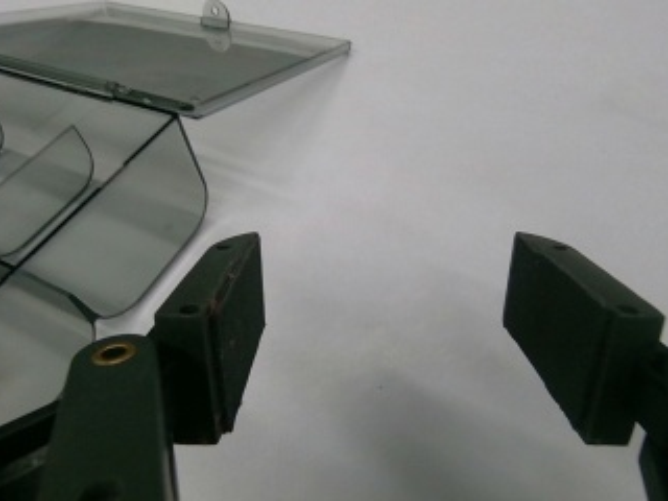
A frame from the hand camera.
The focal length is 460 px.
Need to know the nearer one: point 637,113 or point 406,376.
1) point 406,376 2) point 637,113
Answer:
1
Please report the distance between the lens and point 159,201.
1) 15.5 centimeters 2) 8.9 centimeters
Answer:
1
Of the two, point 232,468 and point 395,94, which one is farther back?
1) point 232,468 2) point 395,94
Answer:
2
Which is closer to the camera if you compare point 660,232 and point 439,42?
1) point 660,232 2) point 439,42
Answer:
1
